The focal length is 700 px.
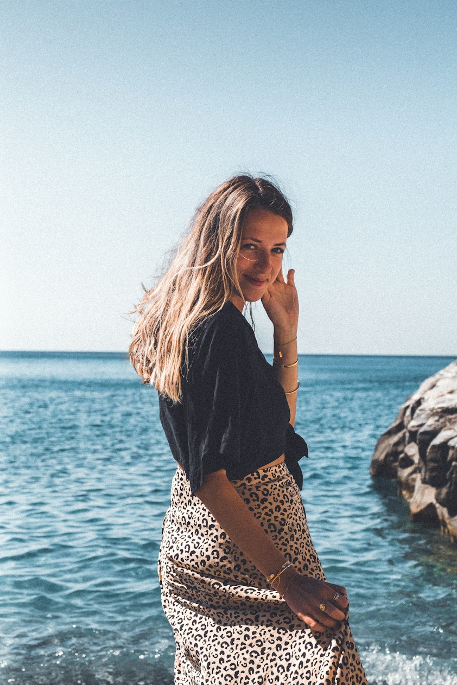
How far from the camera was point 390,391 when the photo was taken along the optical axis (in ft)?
162

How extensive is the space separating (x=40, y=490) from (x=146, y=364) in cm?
1164

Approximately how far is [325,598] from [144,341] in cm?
95

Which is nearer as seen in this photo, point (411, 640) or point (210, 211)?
point (210, 211)

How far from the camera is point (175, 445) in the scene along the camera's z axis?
2138 millimetres

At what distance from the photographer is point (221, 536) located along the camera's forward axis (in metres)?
2.09

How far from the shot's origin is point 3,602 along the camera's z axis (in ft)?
23.5

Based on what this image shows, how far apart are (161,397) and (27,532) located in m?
8.58

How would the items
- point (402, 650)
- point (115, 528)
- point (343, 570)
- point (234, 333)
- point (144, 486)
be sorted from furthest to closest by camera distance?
point (144, 486) → point (115, 528) → point (343, 570) → point (402, 650) → point (234, 333)

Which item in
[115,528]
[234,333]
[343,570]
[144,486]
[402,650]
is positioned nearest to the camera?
[234,333]

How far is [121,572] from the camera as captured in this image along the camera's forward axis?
8034 millimetres

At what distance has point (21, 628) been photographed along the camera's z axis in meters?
6.45

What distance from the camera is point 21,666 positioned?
552 cm

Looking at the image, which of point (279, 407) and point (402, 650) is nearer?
point (279, 407)

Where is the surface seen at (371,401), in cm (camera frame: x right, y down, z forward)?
(779, 322, 3825)

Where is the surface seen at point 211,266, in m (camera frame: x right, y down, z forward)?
(-0.05, -0.23, 2.12)

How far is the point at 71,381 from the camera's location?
62.8 m

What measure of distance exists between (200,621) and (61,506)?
10.1m

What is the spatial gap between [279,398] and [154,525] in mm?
8611

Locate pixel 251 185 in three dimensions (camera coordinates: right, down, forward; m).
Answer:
(0.07, -0.49, 2.18)

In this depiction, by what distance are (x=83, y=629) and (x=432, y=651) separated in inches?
120

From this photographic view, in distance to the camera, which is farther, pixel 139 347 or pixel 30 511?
pixel 30 511

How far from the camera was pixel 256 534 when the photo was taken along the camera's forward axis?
196 centimetres
